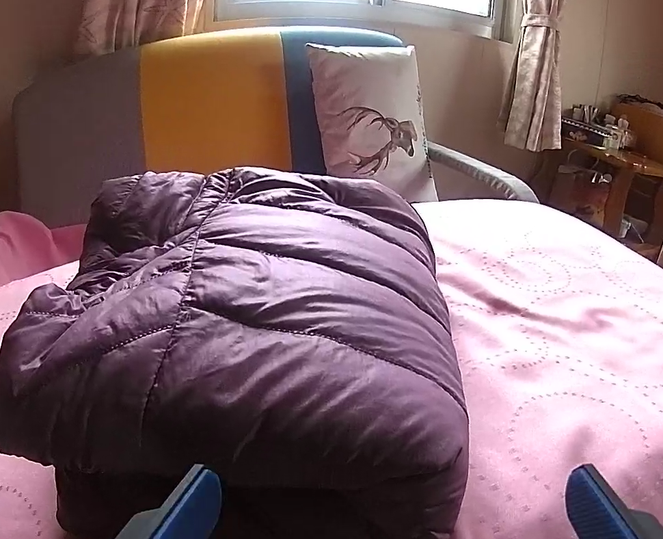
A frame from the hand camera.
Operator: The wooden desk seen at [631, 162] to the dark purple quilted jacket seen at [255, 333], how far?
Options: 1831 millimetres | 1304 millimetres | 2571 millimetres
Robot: 1831 millimetres
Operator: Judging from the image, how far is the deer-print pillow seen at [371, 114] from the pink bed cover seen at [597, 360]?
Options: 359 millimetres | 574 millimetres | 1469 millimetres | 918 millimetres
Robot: 918 millimetres
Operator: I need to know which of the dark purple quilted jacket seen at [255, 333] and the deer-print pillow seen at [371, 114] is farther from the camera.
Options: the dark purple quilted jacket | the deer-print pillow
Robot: the deer-print pillow
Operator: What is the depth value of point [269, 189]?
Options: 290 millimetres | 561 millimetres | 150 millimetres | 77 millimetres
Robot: 290 millimetres
